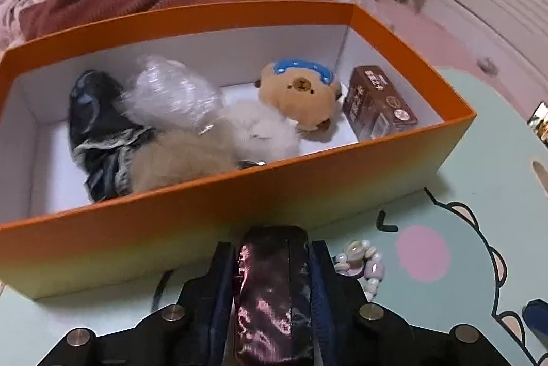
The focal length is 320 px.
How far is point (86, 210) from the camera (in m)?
0.080
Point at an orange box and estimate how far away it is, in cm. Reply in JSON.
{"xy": [229, 39], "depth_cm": 18.9}
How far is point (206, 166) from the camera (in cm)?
12.0
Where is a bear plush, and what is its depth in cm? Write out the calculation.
Pixel: (304, 90)
Edge pixels: (267, 65), (334, 114)
Size in the image = √((334 − 267)² + (114 − 65)²) = 83 px
Physical size ≈ 5.4 cm
Distance from the camera = focal length × physical size ÷ size in the image = 320 × 5.4 ÷ 83 = 20.8 cm
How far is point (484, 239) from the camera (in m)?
0.168
